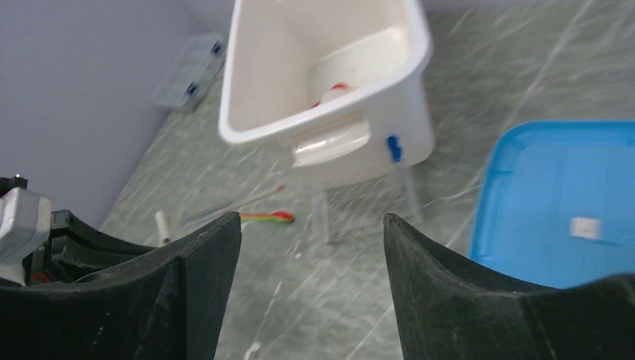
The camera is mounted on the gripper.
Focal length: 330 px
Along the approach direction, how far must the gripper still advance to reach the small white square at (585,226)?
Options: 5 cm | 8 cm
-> 8 cm
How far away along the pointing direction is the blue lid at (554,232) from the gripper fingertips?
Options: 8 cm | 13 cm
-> 8 cm
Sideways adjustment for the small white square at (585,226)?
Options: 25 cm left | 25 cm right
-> 25 cm right
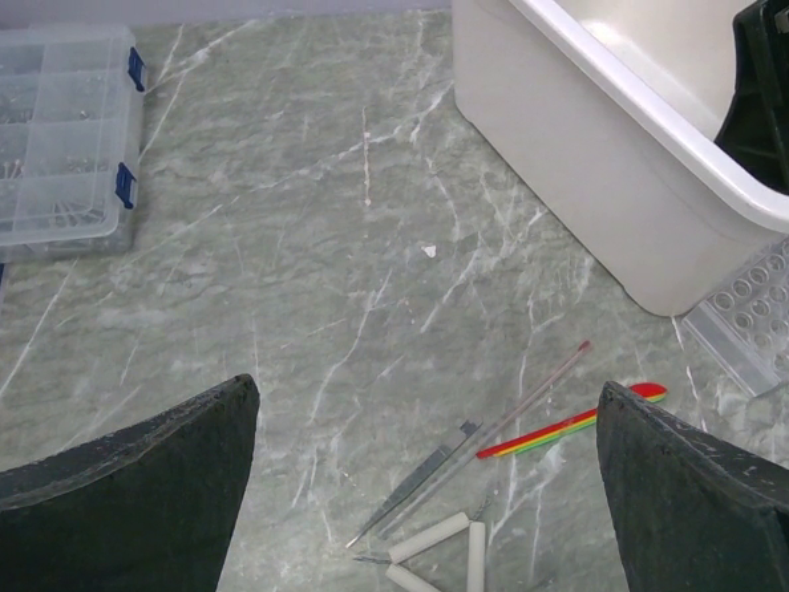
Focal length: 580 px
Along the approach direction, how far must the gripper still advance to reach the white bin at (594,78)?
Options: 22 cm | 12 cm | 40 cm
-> 22 cm
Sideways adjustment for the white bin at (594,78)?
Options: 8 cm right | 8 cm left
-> 8 cm right
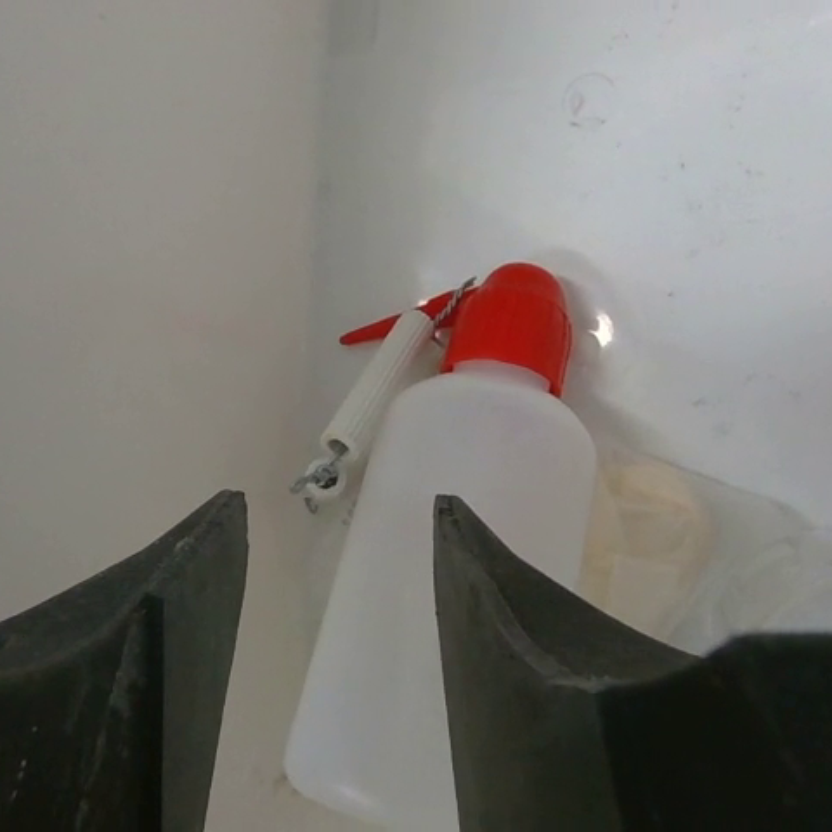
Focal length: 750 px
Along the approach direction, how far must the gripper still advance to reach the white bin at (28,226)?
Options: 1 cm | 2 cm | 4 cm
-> 4 cm
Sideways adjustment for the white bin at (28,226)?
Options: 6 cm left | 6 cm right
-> 6 cm left
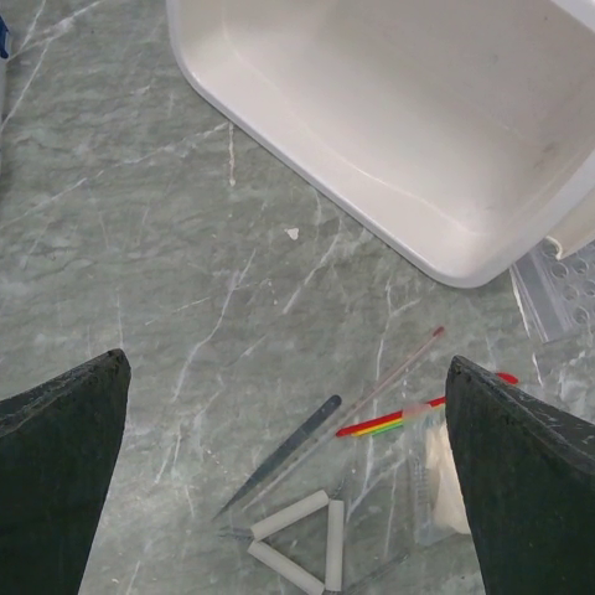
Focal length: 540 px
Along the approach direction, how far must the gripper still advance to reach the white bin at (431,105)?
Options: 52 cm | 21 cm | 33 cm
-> 33 cm
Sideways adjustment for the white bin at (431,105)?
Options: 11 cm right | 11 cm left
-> 11 cm right
